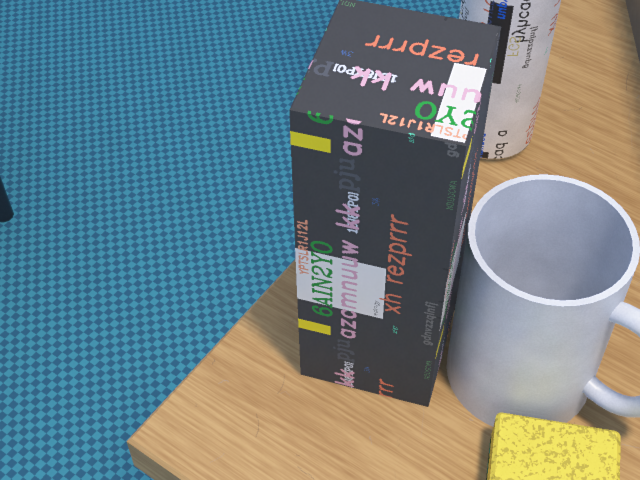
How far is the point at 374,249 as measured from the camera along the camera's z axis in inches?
17.21

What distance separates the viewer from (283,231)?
1513 mm

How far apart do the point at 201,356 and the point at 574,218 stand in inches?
37.34

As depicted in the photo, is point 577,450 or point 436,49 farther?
point 577,450

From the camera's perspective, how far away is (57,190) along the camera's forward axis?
61.73 inches

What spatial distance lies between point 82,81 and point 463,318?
1.357m

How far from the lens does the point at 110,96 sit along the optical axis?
169.8 centimetres

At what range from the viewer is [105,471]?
127.4 cm

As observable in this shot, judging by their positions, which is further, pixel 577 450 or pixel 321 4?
pixel 321 4

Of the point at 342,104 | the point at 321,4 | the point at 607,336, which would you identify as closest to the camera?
the point at 342,104

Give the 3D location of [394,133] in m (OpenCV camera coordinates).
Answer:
(0.027, -0.039, 0.382)

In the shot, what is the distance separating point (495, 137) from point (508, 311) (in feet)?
0.628

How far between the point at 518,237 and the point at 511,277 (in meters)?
0.033

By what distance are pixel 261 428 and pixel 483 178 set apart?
21.0 cm

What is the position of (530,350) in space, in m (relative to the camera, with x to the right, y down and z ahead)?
(0.093, 0.049, 0.456)

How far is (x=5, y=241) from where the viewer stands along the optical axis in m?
1.506

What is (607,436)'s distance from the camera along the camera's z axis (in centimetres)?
48.2

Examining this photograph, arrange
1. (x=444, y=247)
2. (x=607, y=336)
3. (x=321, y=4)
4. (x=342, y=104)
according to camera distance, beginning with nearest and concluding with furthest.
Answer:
(x=342, y=104)
(x=444, y=247)
(x=607, y=336)
(x=321, y=4)

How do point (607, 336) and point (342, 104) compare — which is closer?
point (342, 104)

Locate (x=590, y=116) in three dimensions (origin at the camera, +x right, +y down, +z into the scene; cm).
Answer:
(17.1, -7.8, 65.3)

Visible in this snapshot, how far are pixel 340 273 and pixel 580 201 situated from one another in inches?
4.62

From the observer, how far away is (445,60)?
0.404 m

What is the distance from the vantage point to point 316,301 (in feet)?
1.572
